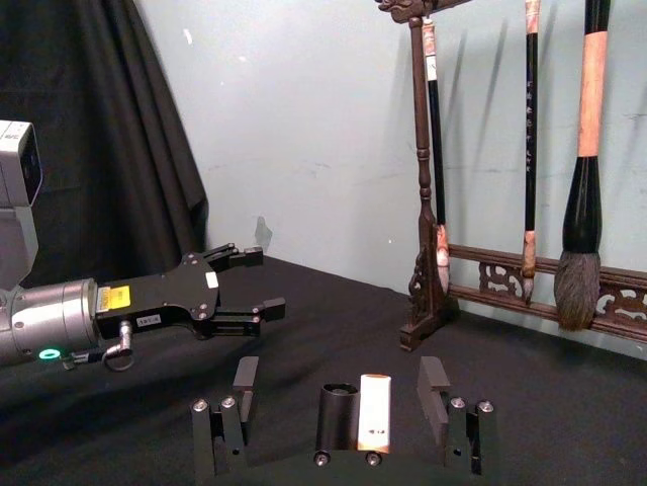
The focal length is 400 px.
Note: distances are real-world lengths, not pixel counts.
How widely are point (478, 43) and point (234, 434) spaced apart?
410 mm

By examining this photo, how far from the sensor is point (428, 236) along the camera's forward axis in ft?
1.364

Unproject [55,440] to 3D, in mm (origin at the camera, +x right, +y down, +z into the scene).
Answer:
(-251, 187, 372)

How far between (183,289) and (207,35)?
0.614 metres

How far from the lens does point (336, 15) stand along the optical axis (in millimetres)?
517

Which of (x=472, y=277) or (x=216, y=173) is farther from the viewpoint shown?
(x=216, y=173)

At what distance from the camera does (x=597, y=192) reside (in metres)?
0.289

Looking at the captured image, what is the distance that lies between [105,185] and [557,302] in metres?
0.942

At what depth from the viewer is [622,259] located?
35.0cm

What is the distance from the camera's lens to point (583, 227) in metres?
0.294

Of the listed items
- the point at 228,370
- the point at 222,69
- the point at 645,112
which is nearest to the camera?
the point at 645,112

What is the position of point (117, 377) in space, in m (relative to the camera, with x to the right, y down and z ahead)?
(-0.237, 0.156, 0.460)

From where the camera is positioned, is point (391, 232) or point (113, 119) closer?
point (391, 232)

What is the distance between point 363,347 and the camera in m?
0.448

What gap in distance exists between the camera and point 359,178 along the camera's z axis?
572 millimetres

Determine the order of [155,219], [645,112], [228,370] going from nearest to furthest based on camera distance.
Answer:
[645,112], [228,370], [155,219]

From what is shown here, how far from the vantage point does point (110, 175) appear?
3.036 feet

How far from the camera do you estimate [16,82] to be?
2.624 ft

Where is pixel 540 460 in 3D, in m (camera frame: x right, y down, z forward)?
(0.156, 0.154, 0.280)

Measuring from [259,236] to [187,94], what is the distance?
36.3 cm

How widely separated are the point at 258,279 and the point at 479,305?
1.216 ft

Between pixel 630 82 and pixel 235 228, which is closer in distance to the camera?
pixel 630 82

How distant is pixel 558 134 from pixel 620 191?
7.2cm
